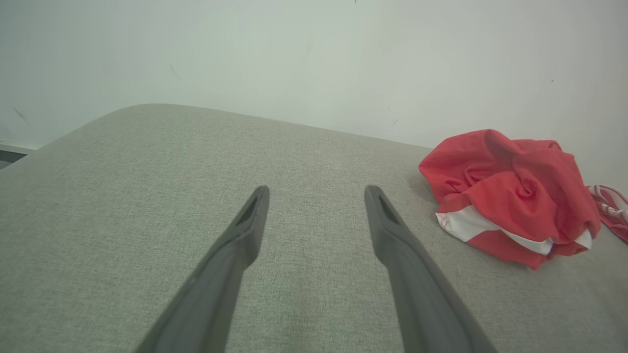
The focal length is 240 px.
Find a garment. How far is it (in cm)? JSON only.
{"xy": [517, 209], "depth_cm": 21.4}
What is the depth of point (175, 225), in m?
0.214
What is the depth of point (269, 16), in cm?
52.3
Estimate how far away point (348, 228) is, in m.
0.244
